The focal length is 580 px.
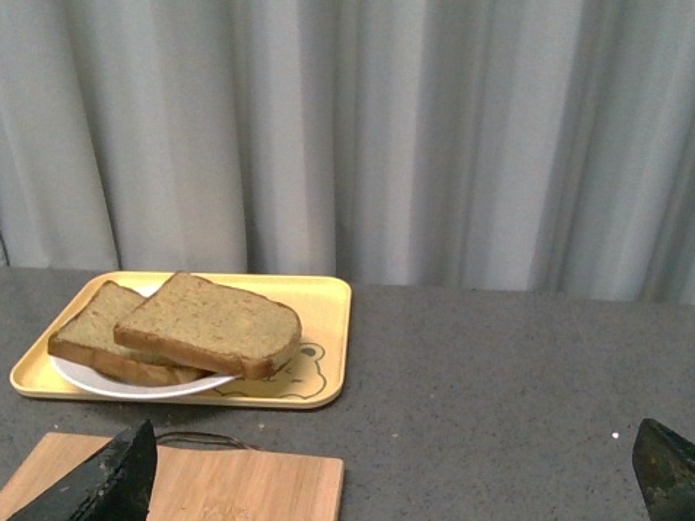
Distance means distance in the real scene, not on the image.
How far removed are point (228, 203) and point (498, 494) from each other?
1.451 ft

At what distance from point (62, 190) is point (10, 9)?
193 mm

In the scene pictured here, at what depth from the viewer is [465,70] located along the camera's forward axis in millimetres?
645

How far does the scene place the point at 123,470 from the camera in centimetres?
8.2

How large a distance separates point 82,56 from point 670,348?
2.287ft

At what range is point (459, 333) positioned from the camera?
624mm

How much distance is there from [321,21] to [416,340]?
1.118 feet

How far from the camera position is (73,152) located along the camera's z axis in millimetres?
659

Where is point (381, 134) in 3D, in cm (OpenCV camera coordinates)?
(3.8, -14.0, 66.7)

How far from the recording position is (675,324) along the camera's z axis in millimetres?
647

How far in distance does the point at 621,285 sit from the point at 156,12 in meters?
0.589

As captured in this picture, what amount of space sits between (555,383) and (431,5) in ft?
1.266

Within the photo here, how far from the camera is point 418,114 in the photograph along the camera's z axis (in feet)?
2.085

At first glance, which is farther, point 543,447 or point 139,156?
point 139,156

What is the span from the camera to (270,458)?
43.3cm

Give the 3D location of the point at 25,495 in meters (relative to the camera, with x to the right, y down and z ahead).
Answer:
(-0.235, 0.171, 0.404)

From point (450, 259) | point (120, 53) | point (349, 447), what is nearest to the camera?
point (349, 447)

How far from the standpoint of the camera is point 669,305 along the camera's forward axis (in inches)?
26.97

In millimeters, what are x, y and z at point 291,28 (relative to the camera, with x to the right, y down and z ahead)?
(-56, -230, 594)

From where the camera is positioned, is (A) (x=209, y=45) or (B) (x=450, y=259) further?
(B) (x=450, y=259)

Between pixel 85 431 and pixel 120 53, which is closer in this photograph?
pixel 85 431

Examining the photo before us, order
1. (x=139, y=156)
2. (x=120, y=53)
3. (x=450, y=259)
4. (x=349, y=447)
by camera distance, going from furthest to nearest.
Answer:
(x=450, y=259) → (x=139, y=156) → (x=120, y=53) → (x=349, y=447)

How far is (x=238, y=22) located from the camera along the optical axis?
24.46 inches
